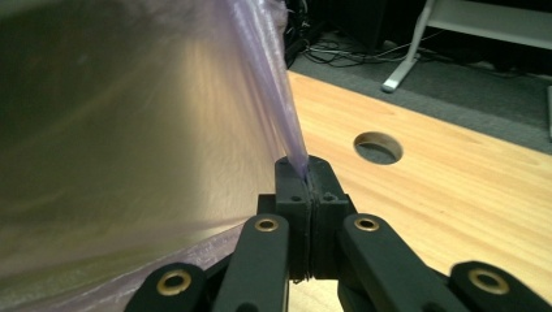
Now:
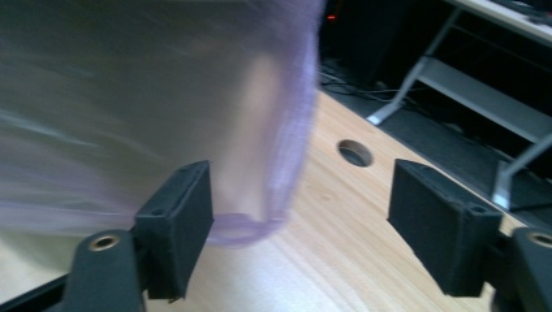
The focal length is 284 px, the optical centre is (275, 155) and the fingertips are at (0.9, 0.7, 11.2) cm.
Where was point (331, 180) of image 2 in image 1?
[356, 193]
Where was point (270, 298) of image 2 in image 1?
out of view
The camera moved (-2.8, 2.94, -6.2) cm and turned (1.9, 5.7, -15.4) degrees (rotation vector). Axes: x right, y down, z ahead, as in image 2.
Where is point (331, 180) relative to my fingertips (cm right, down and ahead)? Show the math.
Match in image 1: (356, 193)
Lens distortion: small
Corrected for the turn = (356, 193) rotated by (-1.9, -5.7, 15.4) degrees = (313, 218)
Shift in y = 218 - 180 = 38 px
Pixels from centre = 218 - 155 = 63 px
Depth = (focal length · move down - pixels from centre · move ahead) / shift = (284 · 2.94 - 63 · (-6.2)) / 38 = (834.96 - (-390.6)) / 38 = 1225.56 / 38 = 32.3 cm
Right of the camera = (x - centre x) · depth / focal length = (331 - 275) · 32.3 / 284 = 6.4 cm
Down from the camera = (y - centre y) · depth / focal length = (180 - 155) · 32.3 / 284 = 2.8 cm
Offset = (right, down, depth) - fingertips = (6.4, 2.8, 32.3) - (0.9, 0.7, 11.2) = (5.5, 2.1, 21.1) cm
Between the fingers? no
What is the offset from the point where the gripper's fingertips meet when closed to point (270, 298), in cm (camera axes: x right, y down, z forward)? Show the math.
Match in image 1: out of view, so can't triangulate
Estimated depth ≈ 21.0 cm
Right of the camera = (x - centre x) · depth / focal length = (270 - 275) · 21.0 / 284 = -0.4 cm
Down from the camera = (y - centre y) · depth / focal length = (298 - 155) · 21.0 / 284 = 10.6 cm
Offset = (right, down, depth) - fingertips = (-0.4, 10.6, 21.0) - (0.9, 0.7, 11.2) = (-1.3, 9.9, 9.8) cm
Between the fingers? no
